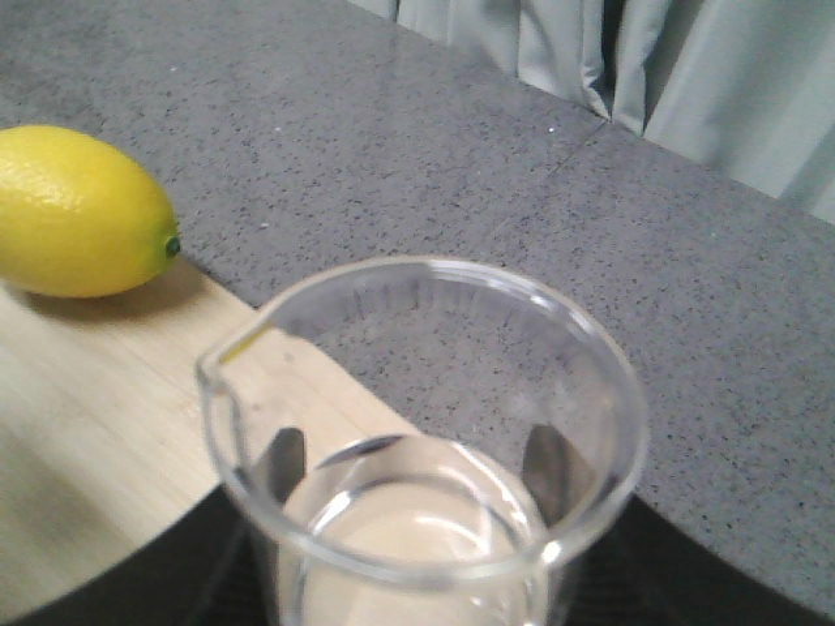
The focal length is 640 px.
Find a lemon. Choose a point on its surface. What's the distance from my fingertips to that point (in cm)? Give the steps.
Where the fingertips would meet: at (426, 472), depth ≈ 11.7 cm
Lemon: at (88, 224), depth ≈ 22.6 cm
Ahead = object depth - fingertip depth = 22.6 - 11.7 = 10.9 cm
Right of the fingertips ≈ -11.8 cm
Down from the fingertips ≈ -5.8 cm
Distance = sqrt(ahead^2 + right^2 + down^2) = sqrt(10.9^2 + (-11.8)^2 + (-5.8)^2) = 17.1 cm
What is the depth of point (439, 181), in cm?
39.9
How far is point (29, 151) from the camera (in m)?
0.229
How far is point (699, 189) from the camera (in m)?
0.443
